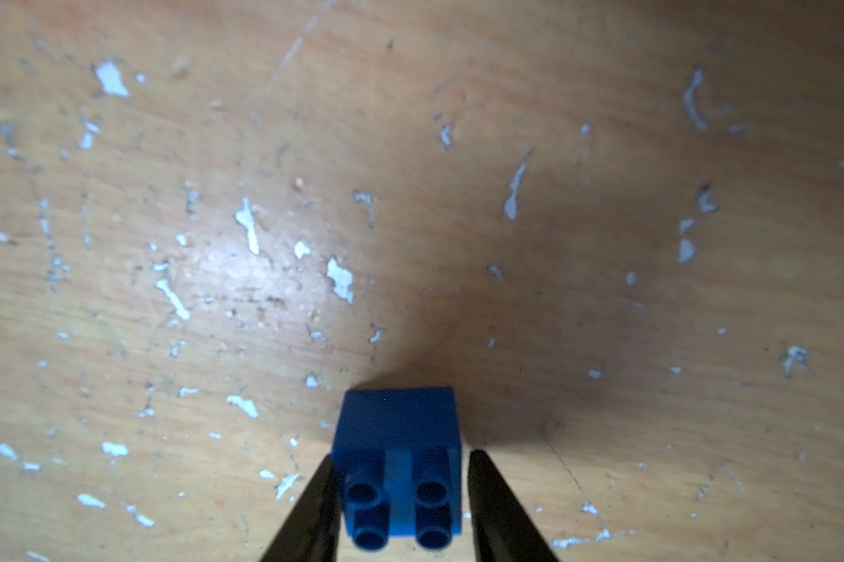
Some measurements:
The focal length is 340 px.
Lining up the fingers on the loose dark blue brick at x=398, y=450 means moving them 0.0 centimetres to the right and 1.9 centimetres up.
